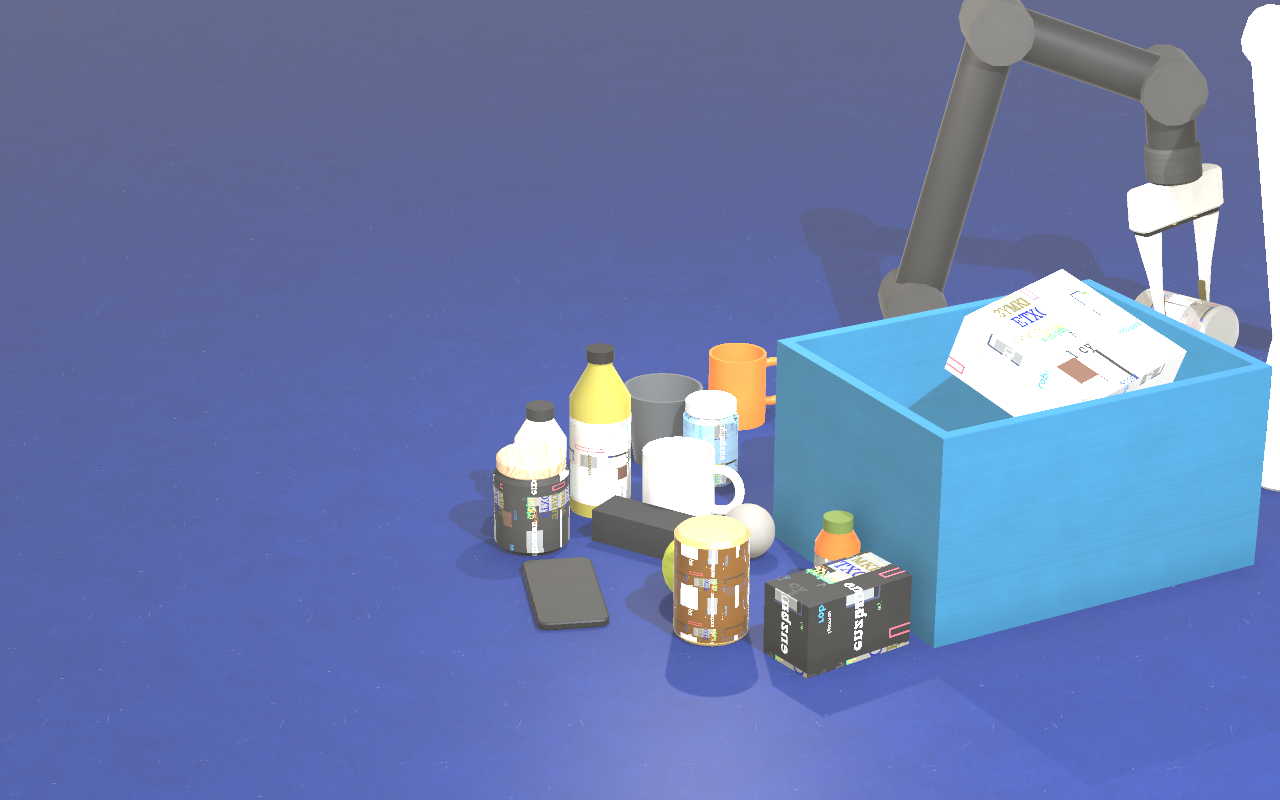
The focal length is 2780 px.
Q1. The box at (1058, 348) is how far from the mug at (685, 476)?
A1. 0.42 m.

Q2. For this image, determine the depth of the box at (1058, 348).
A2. 2.78 m.

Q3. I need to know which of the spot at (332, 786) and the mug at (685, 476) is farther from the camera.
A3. The mug at (685, 476).

